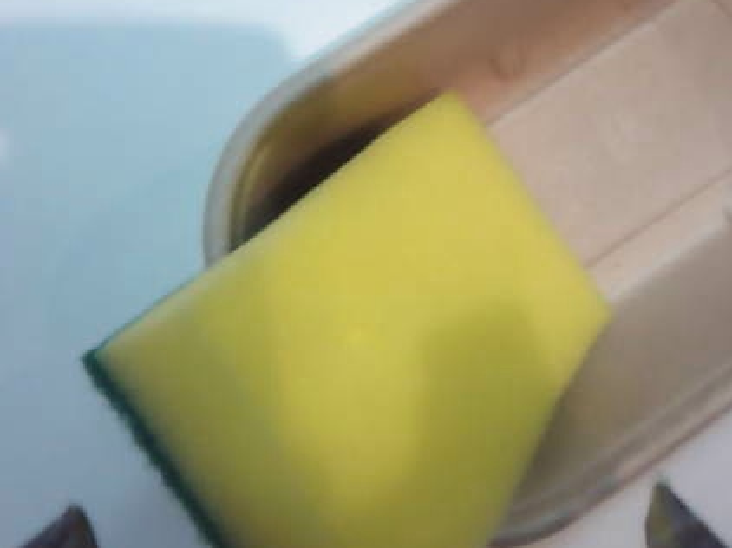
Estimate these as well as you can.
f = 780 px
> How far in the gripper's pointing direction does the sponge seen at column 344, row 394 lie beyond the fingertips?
around 4.1 centimeters
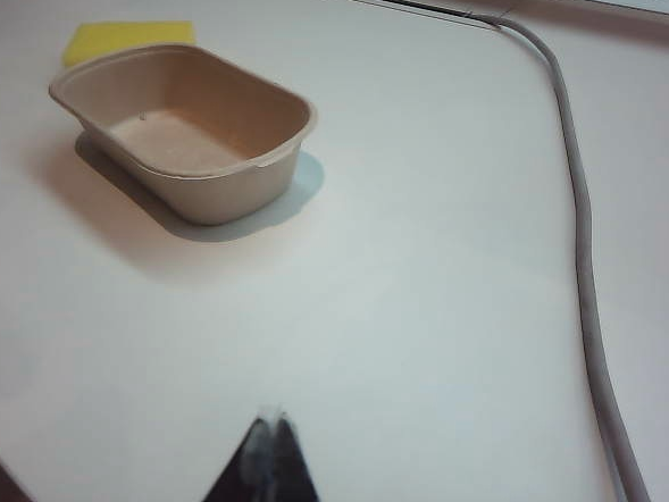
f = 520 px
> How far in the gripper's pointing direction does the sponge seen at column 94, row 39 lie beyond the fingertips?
around 40.4 centimeters
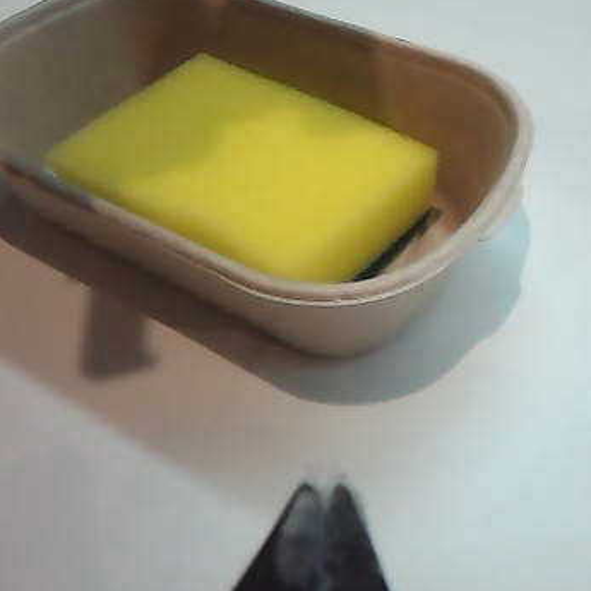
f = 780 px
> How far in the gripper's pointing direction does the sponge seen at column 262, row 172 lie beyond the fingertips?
around 14.6 centimeters
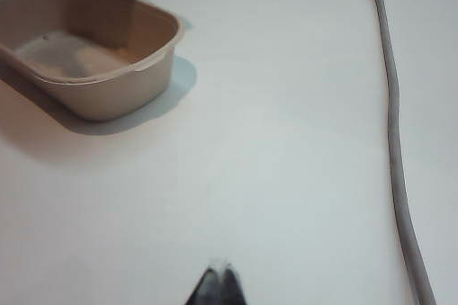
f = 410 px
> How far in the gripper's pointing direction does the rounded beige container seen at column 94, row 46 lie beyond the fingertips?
around 29.2 centimeters
